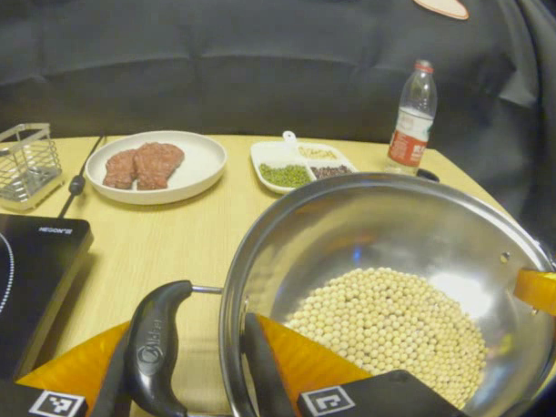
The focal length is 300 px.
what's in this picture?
a metal pan of round, pale beans is held over a light wooden table that also has a plate of what looks like meat, a divided dish of beans and grains, a plastic bottle, a wire basket and a black cooktop.
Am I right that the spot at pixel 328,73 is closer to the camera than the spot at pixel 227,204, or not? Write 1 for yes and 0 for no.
0
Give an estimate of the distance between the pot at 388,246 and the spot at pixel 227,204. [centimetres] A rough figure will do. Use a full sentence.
The pot at 388,246 and the spot at pixel 227,204 sit about 21 cm from each other.
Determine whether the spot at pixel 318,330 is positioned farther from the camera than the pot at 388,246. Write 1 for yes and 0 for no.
0
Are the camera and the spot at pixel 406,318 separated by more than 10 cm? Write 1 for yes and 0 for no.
1
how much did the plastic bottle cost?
can't tell from the photo
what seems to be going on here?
handling a pan of beans, maybe for cooking
